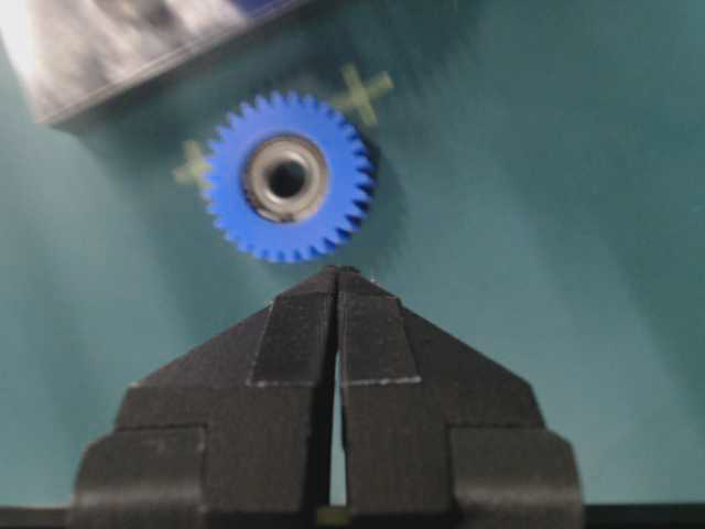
From the camera, how far is the small gear near (289,177)? Measure in centimeters. No need to be exact.
27
Work out how far pixel (85,303) is from the camera's viewpoint. Measure in centimeters. No need to be exact.
30
Give the depth of pixel (430,217) relative to the camera. Measure in centimeters. No need to be exact.
27
Let me know the depth of pixel (640,161). Measure in centimeters. No need to be exact.
26
Estimate the camera's range to pixel (174,265). Measure in centimeters. No need to be exact.
29
i need the depth for pixel (659,82)
Measure in centimeters. No need to be exact.
26
How far apart, point to point, are pixel (640,161) and the small gear near (289,177)? Measure in centimeters. No need to be exact.
13
Could you estimate how far pixel (453,140) is from the camera? Measure in centimeters. No need to be exact.
27
